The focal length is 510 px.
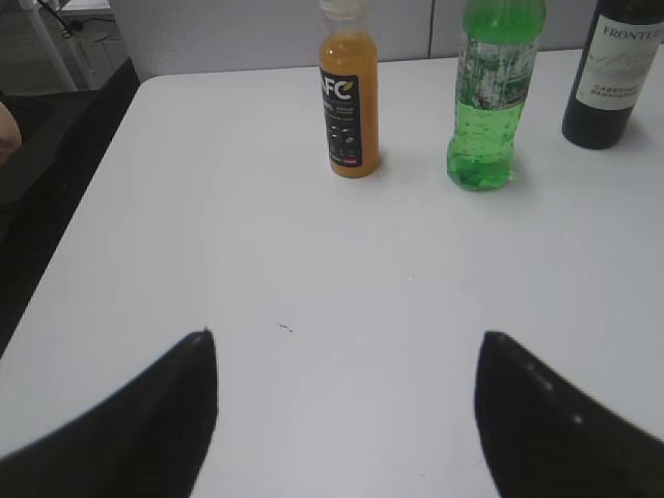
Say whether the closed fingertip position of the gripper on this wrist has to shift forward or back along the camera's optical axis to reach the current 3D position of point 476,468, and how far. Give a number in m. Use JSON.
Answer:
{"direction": "forward", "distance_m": 0.197}

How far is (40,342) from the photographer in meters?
0.40

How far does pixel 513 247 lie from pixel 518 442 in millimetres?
368

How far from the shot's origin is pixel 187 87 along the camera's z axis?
0.67 meters

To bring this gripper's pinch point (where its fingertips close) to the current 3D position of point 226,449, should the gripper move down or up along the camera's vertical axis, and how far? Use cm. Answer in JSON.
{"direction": "down", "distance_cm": 10.9}

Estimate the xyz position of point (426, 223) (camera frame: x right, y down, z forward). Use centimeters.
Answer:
(8.5, -1.0, 47.0)

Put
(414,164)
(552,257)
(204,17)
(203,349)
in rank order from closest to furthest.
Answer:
(203,349), (552,257), (414,164), (204,17)

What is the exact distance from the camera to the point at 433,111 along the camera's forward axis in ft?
1.96

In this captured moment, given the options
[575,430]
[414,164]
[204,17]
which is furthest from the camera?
[204,17]

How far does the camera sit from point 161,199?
1.691ft

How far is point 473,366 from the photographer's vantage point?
0.36 m

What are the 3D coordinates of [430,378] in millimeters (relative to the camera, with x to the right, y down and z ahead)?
(67, 102, 362)

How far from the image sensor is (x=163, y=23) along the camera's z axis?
0.65 metres

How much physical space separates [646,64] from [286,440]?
43.1 centimetres

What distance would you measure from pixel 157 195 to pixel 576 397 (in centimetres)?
49.0

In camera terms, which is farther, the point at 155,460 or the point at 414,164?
the point at 414,164

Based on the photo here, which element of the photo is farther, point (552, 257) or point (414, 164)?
point (414, 164)

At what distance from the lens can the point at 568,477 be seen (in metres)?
0.08

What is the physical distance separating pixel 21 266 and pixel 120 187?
4.65 inches

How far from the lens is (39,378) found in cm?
38.2

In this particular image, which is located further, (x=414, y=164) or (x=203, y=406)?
(x=414, y=164)

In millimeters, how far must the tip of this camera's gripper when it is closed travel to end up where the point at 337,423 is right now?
242

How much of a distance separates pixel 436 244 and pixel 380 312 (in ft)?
0.29

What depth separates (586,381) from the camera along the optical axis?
13.83 inches

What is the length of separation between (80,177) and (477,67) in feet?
1.43

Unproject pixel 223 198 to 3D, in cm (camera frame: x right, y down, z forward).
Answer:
(-11.2, -3.6, 51.2)

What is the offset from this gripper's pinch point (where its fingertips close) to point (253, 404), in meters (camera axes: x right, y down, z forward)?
(-0.059, 0.086, 0.238)
